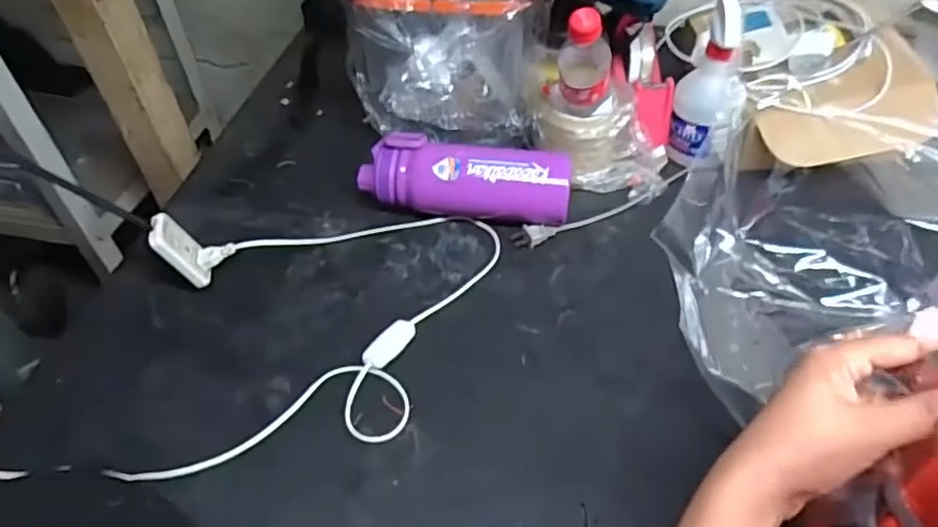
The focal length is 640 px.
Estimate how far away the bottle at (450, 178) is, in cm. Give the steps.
Edge pixels: (359, 166), (570, 194)
Actual size ≈ 23.8 cm
Size in the image = √((570 - 359)² + (194 - 166)²) = 213 px
Depth = focal length × actual size / size in the image = 640 × 23.8 / 213 = 71.5 cm
